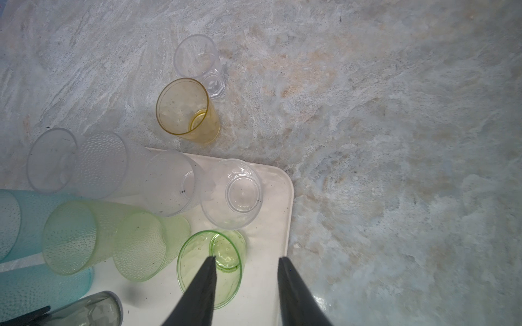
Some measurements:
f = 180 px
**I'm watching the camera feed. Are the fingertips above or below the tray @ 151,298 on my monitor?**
The fingertips appear above the tray @ 151,298 in the photo.

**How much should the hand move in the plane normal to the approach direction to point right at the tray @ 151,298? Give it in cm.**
Move 14.5 cm left and 21.3 cm down.

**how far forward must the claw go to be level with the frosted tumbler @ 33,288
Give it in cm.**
About 7.9 cm along the axis.

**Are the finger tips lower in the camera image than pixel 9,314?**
No.

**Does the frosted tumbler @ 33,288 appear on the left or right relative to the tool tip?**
It's left for the frosted tumbler @ 33,288.

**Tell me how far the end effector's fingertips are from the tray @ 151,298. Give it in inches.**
It measures 10.9 in.

